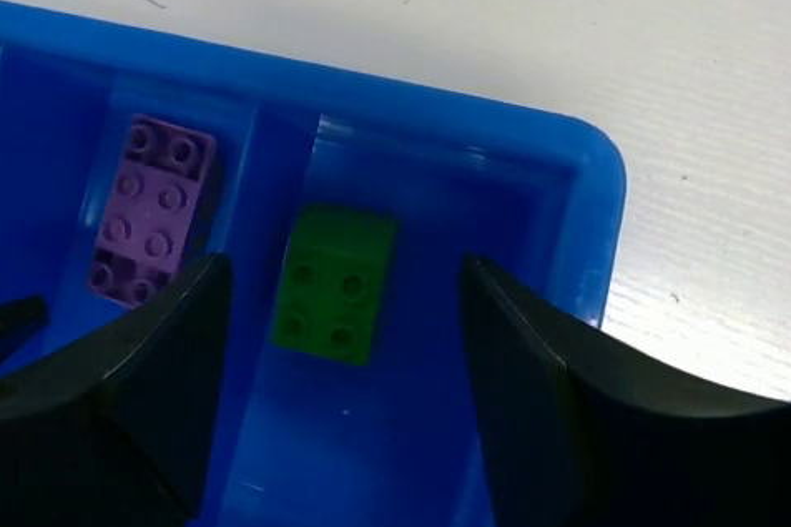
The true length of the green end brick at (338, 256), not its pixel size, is 48 mm.
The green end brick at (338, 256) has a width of 30 mm.
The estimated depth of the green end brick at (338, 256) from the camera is 199 mm.
